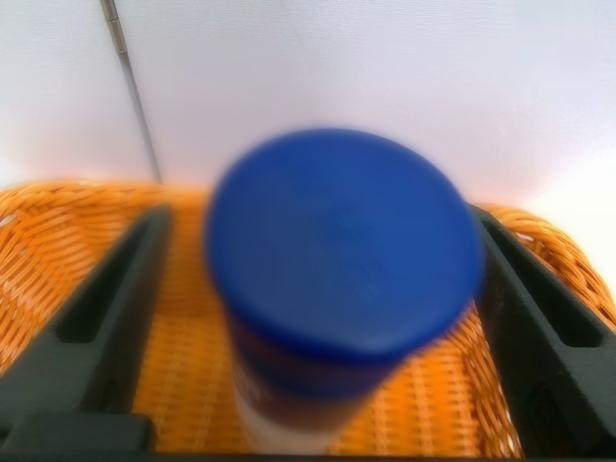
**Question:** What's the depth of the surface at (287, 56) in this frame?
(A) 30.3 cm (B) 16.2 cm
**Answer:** B

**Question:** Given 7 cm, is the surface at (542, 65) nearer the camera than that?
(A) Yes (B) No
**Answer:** B

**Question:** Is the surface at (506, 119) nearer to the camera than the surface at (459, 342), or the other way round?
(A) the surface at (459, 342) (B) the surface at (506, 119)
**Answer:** B

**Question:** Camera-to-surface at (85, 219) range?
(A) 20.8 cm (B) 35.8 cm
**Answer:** A

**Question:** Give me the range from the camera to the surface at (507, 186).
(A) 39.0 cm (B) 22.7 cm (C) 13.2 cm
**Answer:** B

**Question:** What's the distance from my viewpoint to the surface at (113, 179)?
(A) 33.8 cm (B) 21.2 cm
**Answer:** B

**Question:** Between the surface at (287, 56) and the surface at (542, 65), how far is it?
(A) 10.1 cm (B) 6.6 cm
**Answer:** A

